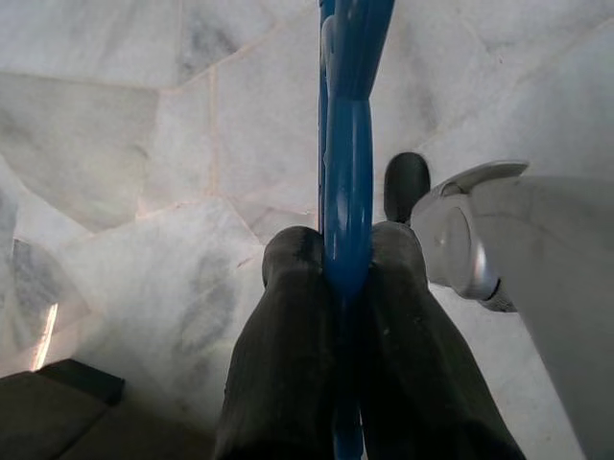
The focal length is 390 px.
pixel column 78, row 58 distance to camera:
25.3 in
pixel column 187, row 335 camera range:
28.4 in
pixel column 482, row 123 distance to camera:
23.2 in
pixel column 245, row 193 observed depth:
25.6 in
